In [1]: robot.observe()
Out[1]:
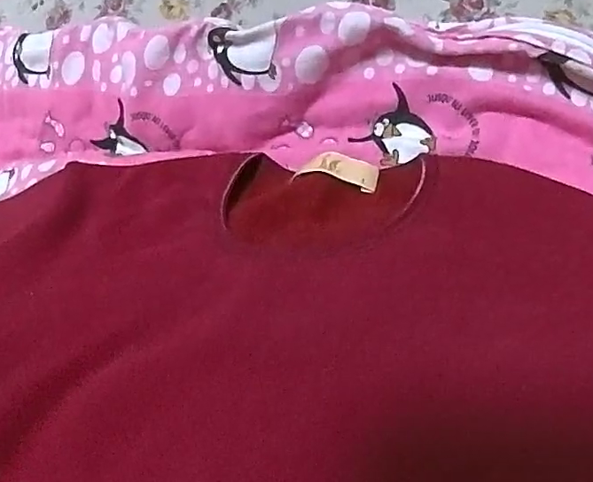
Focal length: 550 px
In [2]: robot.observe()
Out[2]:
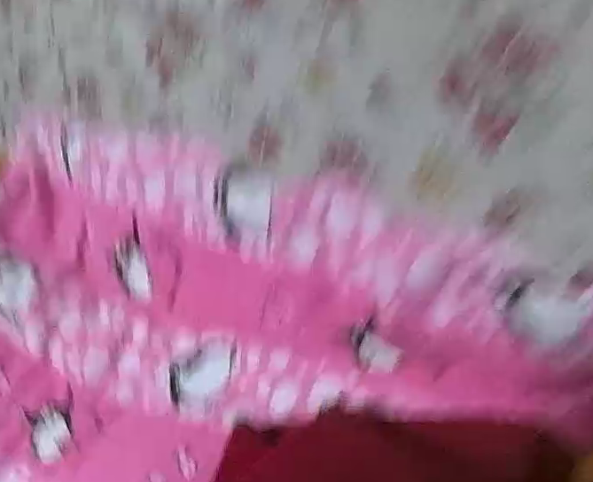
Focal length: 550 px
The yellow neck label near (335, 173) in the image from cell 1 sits 285mm from the camera.
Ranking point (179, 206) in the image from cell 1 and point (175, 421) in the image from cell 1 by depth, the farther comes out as point (179, 206) in the image from cell 1.
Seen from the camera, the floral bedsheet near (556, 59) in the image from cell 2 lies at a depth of 243mm.
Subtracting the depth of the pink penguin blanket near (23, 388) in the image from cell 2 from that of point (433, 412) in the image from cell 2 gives -77mm.
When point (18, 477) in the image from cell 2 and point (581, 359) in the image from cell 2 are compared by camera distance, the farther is point (18, 477) in the image from cell 2.
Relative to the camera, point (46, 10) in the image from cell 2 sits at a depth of 466mm.
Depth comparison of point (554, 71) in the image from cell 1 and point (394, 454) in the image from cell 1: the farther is point (554, 71) in the image from cell 1.
